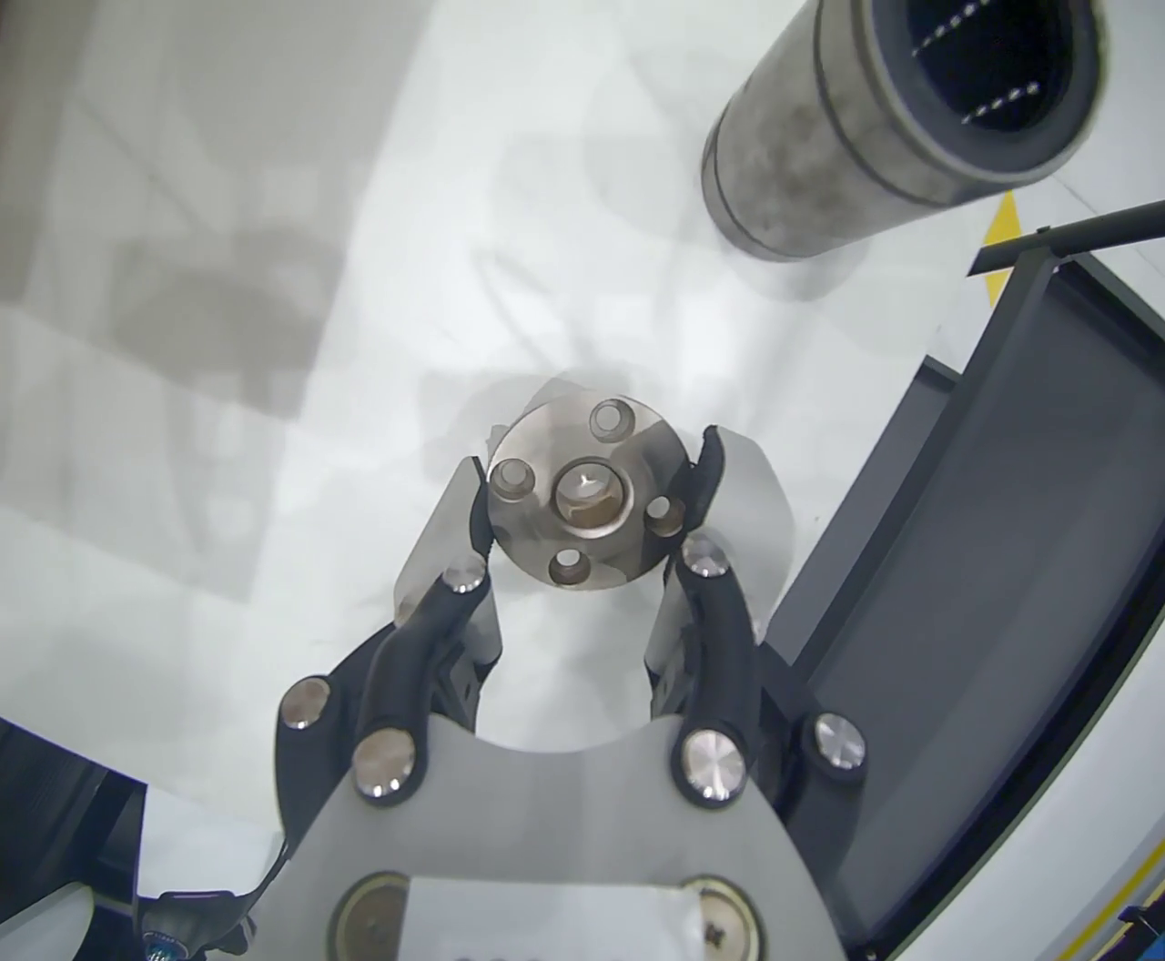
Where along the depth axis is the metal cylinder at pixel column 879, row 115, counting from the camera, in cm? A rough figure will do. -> 6 cm.
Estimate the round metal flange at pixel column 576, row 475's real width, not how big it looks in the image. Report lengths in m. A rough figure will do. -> 0.04 m.
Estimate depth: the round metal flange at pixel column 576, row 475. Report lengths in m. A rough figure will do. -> 0.11 m.
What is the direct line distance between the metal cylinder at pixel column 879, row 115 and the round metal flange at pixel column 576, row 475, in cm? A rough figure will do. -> 9 cm.
